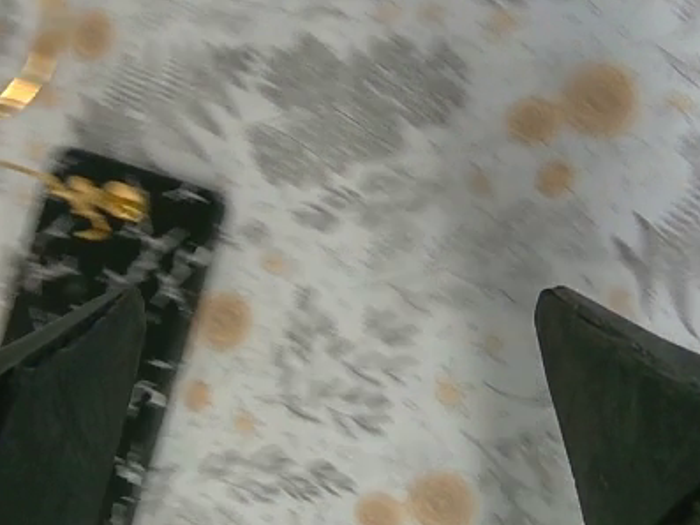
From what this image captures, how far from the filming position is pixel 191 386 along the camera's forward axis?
477mm

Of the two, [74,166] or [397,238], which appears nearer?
[397,238]

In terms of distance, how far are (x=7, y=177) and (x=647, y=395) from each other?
0.52m

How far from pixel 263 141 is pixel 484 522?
0.918ft

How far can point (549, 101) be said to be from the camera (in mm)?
421

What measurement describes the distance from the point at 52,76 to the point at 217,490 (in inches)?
12.82

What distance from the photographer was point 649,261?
0.41m

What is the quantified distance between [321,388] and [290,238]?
0.328ft

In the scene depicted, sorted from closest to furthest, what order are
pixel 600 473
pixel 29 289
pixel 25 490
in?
pixel 25 490 < pixel 600 473 < pixel 29 289

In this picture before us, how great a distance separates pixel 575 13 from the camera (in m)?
0.42

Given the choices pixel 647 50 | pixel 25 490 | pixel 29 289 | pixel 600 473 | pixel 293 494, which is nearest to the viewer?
pixel 25 490

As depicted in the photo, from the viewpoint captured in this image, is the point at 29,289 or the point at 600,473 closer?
the point at 600,473

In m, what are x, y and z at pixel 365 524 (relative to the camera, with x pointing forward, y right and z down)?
(0.446, 0.010, 0.164)

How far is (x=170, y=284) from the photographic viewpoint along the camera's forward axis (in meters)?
0.46

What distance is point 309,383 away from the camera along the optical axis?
45.7cm

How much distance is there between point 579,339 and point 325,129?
352mm

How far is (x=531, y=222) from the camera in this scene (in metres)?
0.42

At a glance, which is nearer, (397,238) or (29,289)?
(397,238)

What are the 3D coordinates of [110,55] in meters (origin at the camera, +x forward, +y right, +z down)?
(0.498, -0.177, -0.153)

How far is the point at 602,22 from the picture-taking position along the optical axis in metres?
0.41

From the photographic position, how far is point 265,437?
46.4 centimetres

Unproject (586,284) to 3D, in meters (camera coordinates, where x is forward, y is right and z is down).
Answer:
(0.415, 0.141, 0.013)

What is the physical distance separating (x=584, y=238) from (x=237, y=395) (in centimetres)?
24.6
